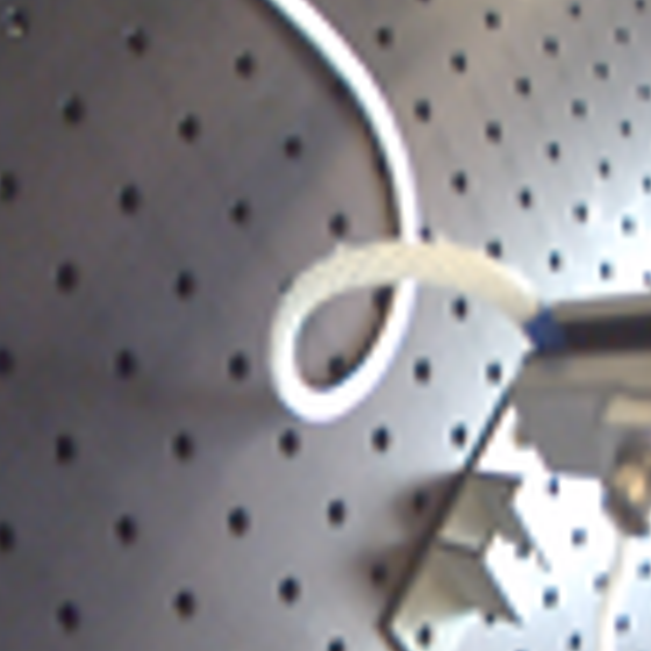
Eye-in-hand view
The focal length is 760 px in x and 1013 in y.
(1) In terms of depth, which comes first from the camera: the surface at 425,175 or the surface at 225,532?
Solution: the surface at 225,532
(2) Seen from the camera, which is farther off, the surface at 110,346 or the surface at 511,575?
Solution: the surface at 511,575
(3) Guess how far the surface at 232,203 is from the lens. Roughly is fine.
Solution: about 22 centimeters
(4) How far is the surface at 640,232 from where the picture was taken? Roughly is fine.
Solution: about 33 centimeters
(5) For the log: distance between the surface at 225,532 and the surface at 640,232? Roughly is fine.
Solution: about 22 centimeters
